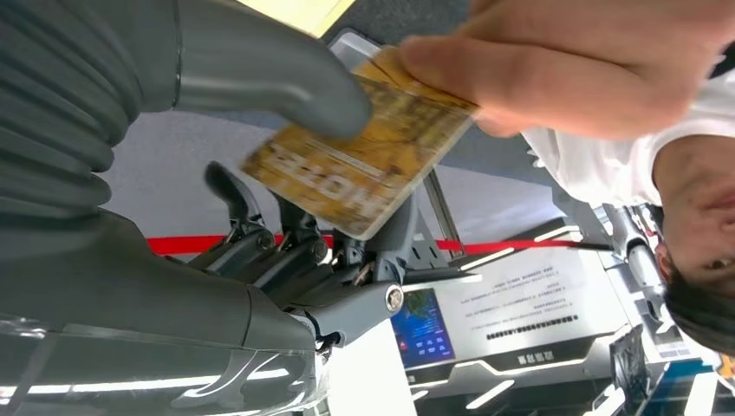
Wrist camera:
How much farther than the spot at <657, 278> is the spot at <268, 207> from the camera? I need it in m. -> 1.65
